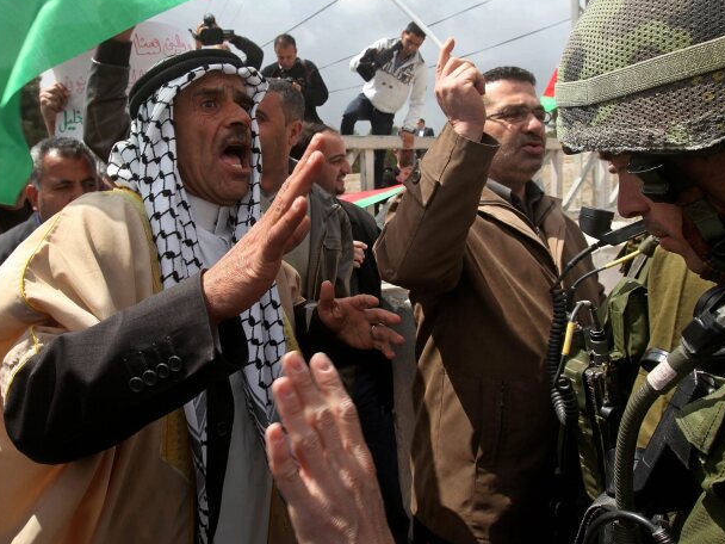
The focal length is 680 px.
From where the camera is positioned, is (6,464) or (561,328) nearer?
(6,464)

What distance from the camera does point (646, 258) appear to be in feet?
6.77

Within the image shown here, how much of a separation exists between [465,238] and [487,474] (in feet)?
2.77

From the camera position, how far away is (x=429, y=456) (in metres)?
2.60

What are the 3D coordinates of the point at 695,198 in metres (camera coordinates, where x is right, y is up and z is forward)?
(0.57, 0.13, 1.18)

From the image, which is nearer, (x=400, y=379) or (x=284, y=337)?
(x=284, y=337)

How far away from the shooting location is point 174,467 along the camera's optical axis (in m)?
1.58

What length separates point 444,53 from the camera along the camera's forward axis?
2423 millimetres

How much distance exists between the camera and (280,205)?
1.37 metres

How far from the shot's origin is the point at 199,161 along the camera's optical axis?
6.77ft

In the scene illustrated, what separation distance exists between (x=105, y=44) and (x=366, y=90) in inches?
208

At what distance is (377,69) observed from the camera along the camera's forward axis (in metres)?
8.01

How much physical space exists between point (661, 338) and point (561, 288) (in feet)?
1.83

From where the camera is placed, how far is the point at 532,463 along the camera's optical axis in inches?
97.3

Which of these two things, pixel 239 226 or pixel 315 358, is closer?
pixel 315 358

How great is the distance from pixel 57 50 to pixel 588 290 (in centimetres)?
239

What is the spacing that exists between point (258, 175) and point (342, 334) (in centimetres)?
59

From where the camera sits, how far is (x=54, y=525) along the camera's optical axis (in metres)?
1.41

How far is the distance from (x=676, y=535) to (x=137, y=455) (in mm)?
1128

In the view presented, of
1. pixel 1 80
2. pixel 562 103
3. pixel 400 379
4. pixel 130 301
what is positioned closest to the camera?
pixel 562 103

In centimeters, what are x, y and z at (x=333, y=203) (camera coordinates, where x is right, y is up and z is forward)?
(-14, 33, 329)

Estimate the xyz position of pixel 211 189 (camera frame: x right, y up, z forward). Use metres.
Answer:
(-0.46, 0.25, 2.06)

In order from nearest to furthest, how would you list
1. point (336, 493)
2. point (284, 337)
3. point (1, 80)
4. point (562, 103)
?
point (336, 493), point (562, 103), point (284, 337), point (1, 80)
